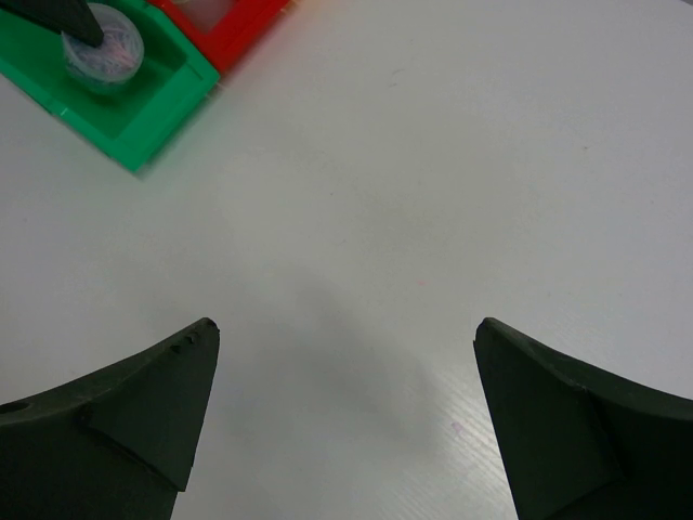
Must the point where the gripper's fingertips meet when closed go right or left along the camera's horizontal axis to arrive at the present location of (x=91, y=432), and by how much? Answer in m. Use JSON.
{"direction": "left", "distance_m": 0.045}

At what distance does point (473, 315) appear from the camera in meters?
0.33

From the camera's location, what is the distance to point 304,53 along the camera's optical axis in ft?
1.37

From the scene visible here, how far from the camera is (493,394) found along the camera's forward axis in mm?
131

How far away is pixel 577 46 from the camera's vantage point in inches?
15.19

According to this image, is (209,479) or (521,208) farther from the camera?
(521,208)

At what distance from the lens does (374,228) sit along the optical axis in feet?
1.17

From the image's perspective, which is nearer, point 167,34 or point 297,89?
point 167,34

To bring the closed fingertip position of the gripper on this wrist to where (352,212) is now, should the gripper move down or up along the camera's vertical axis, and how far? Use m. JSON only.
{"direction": "up", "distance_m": 0.066}

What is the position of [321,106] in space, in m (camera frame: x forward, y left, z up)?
(0.397, 0.029, 0.146)

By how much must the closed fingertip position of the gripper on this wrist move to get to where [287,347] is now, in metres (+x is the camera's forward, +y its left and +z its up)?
(0.184, 0.048, -0.043)

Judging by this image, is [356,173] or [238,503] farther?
[356,173]

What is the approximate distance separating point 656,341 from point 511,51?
27.8 centimetres

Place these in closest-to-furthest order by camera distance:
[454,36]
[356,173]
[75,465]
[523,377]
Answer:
[75,465]
[523,377]
[356,173]
[454,36]

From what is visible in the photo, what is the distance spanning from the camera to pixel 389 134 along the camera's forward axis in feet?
1.25

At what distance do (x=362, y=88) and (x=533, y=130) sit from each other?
6.24 inches

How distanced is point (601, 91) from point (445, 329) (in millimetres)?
254

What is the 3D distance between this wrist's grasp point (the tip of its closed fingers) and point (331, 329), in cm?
18.8

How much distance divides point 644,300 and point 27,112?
599 millimetres

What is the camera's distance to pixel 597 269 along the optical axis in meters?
0.33

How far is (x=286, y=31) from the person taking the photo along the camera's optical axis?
1.408 feet

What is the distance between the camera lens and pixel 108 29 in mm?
353

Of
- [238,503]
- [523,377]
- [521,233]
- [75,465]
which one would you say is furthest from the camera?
[521,233]

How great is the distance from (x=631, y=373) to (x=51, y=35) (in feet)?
1.92

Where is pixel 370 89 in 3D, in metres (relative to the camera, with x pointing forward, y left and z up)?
(0.397, -0.018, 0.162)

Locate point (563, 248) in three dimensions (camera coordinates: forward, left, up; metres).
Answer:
(0.333, -0.166, 0.011)

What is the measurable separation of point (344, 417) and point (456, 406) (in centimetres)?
8.2
